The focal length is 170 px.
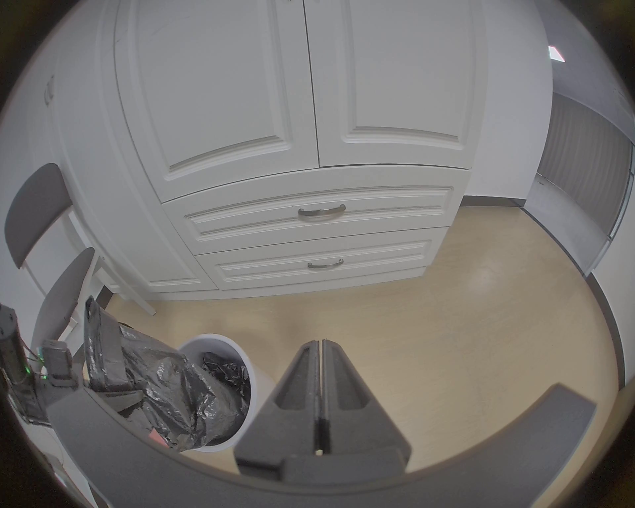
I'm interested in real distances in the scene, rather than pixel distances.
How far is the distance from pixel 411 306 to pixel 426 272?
0.197 metres

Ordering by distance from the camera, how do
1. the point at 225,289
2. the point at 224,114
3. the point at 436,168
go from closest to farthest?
the point at 224,114
the point at 436,168
the point at 225,289

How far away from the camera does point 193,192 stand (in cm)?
32.5

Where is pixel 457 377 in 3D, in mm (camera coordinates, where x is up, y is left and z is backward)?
(-374, -425, -357)

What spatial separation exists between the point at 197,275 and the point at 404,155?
2.286 ft

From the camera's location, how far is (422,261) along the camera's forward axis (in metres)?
0.562

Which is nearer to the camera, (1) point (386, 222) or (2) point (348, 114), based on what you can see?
(2) point (348, 114)

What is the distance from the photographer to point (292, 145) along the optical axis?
0.951ft

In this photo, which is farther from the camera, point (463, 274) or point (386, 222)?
point (463, 274)

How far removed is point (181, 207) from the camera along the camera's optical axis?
342 mm

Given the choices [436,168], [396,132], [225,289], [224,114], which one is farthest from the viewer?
[225,289]

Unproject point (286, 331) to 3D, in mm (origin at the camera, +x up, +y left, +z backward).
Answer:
(-259, 105, -537)

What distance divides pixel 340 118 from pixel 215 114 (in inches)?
9.07

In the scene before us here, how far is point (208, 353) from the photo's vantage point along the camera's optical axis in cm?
31.5

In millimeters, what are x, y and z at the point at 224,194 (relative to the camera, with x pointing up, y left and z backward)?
(131, 206, -337)

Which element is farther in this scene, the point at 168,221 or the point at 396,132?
the point at 168,221

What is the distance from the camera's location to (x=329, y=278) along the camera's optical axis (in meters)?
0.576

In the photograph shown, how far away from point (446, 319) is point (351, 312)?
349mm

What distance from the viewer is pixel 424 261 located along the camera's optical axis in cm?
56.1

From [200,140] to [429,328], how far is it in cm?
80.1

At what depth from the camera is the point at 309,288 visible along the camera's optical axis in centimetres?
61.9

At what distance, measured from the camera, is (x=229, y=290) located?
60.0 centimetres

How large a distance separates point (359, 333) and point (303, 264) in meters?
0.284
